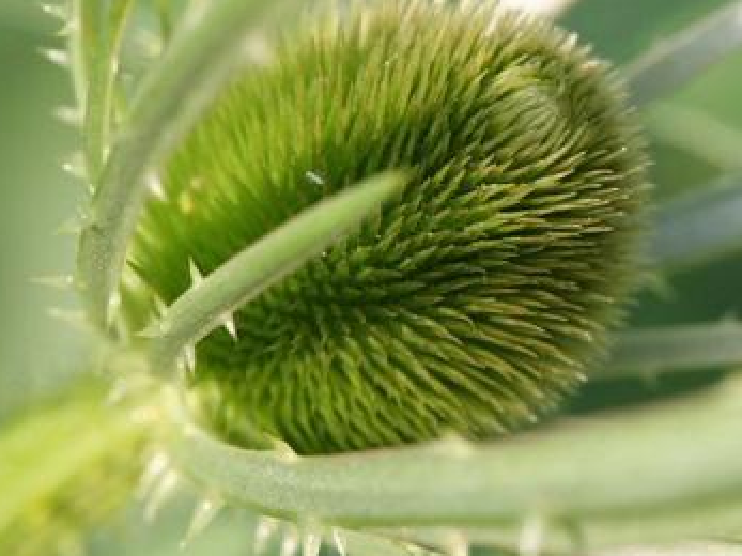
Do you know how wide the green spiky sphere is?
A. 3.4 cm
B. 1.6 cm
A

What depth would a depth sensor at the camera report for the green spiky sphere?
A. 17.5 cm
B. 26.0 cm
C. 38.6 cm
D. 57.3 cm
A

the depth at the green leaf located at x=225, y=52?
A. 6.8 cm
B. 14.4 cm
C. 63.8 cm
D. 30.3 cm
B

